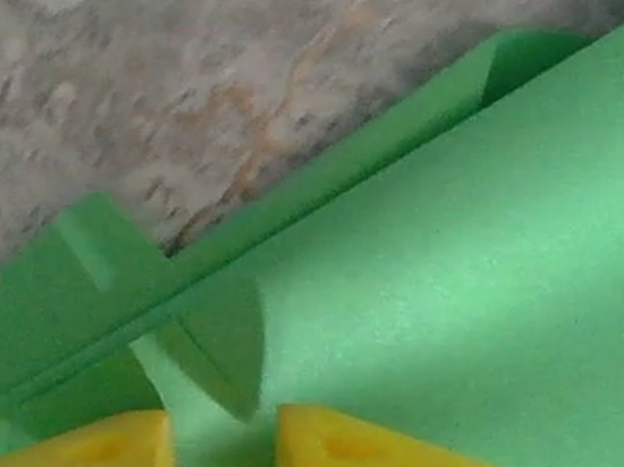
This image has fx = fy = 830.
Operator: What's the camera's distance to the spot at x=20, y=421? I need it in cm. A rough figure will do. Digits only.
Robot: 9
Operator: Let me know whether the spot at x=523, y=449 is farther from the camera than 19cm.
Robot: No
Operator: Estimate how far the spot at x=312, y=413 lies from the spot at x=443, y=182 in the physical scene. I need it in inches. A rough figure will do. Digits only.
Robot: 1
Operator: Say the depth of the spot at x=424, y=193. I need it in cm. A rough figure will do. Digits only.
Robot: 9
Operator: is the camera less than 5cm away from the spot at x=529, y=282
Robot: No
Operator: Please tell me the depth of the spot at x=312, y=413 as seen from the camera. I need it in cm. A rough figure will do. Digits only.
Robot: 9
